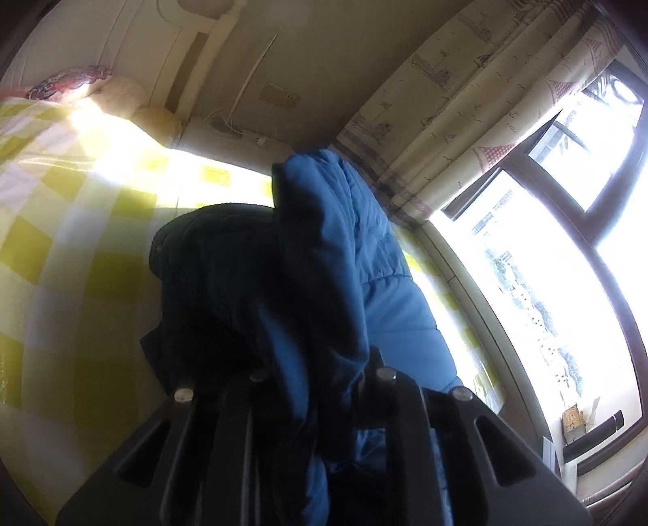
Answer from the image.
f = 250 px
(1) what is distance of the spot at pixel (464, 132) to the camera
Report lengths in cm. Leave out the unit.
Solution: 56.4
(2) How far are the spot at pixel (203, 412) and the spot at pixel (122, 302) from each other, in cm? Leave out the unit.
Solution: 17.8
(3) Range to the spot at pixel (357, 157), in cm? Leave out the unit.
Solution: 93.9
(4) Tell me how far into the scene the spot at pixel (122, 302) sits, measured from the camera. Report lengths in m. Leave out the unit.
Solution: 0.170
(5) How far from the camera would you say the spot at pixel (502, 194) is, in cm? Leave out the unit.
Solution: 89.0
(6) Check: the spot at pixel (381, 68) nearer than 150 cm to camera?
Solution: Yep
